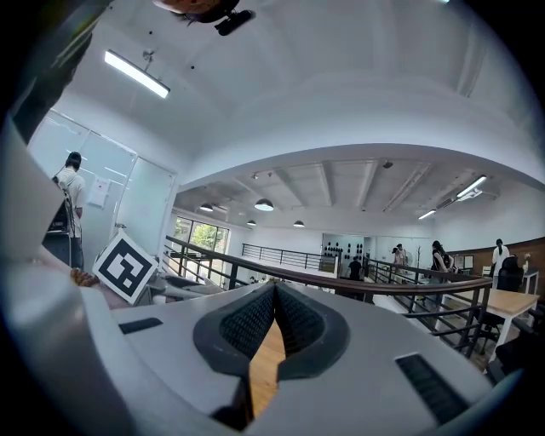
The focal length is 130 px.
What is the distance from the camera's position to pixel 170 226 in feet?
15.981

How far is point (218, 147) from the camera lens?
2.143 metres

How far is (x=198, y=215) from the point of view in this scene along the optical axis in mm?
5621

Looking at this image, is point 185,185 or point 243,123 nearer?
point 243,123

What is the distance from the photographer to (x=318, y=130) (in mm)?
1208

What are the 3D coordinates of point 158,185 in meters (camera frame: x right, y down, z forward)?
(-2.481, -0.702, 2.122)

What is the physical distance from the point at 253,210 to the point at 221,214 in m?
2.117

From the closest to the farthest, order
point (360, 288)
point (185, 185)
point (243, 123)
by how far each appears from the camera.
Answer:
point (360, 288) < point (243, 123) < point (185, 185)

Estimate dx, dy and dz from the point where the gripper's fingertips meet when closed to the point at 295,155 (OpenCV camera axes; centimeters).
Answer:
(22.3, -73.9, 119.9)

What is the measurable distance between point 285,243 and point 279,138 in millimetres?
6433

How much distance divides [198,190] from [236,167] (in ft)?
16.515

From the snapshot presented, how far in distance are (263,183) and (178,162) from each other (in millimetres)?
3273

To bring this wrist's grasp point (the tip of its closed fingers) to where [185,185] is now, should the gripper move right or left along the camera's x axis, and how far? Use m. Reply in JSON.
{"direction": "left", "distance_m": 1.993}

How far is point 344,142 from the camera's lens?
1.035 meters

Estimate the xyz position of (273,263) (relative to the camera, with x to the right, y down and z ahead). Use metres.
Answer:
(-0.089, 2.700, 7.321)

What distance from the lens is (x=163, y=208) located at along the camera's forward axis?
7.278 feet

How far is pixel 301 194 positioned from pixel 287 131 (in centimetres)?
460.7

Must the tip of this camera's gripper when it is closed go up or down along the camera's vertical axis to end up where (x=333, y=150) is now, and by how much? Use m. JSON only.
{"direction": "up", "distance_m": 0.728}

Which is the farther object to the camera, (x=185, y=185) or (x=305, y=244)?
(x=305, y=244)

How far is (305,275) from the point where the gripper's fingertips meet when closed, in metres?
1.030

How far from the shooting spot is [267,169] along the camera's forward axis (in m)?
1.626

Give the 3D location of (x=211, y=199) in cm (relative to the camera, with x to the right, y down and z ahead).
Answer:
(-324.4, -93.9, 607.9)

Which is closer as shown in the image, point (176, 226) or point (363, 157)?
point (363, 157)

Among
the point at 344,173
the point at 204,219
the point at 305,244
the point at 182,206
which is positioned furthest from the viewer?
the point at 305,244

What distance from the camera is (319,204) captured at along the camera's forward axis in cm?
656.7

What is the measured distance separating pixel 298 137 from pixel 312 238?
6.166 meters

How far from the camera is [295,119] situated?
1422mm
